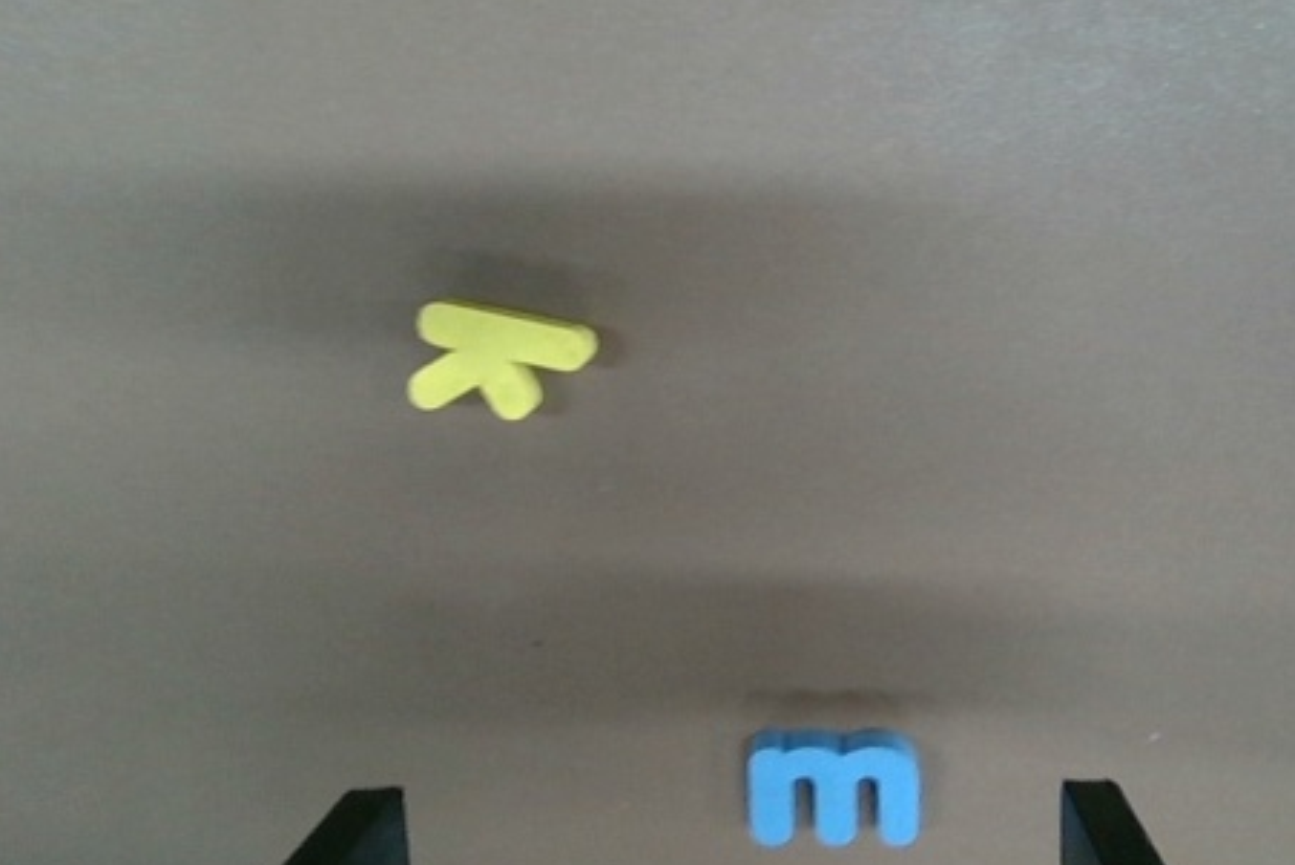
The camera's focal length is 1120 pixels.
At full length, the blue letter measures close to four centimetres.
